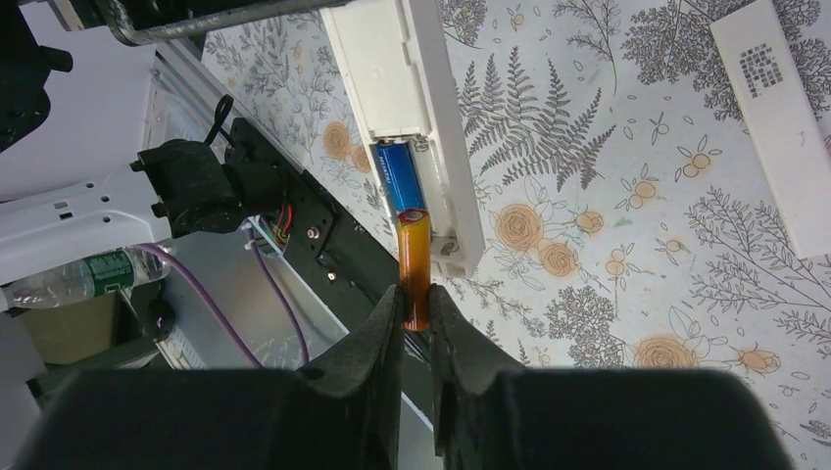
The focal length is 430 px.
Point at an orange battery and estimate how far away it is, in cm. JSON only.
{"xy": [414, 219], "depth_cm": 14.1}
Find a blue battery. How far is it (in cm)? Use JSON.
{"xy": [393, 152], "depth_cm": 14.0}
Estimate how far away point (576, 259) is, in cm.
33.1
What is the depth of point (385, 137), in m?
0.139
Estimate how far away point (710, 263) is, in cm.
28.0
